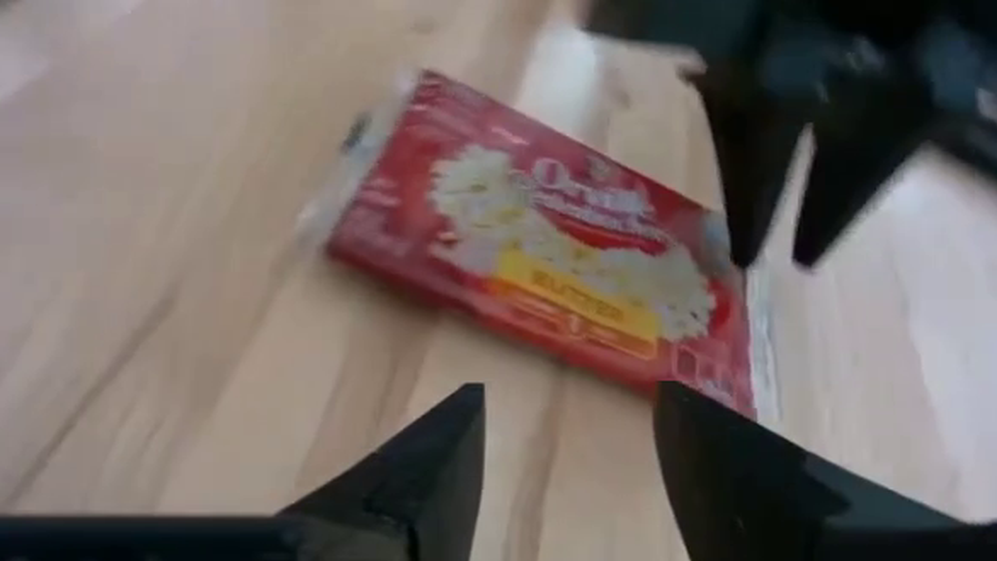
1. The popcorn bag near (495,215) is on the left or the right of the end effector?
Left
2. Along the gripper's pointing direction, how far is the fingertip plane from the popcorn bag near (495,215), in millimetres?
Roughly 96 mm
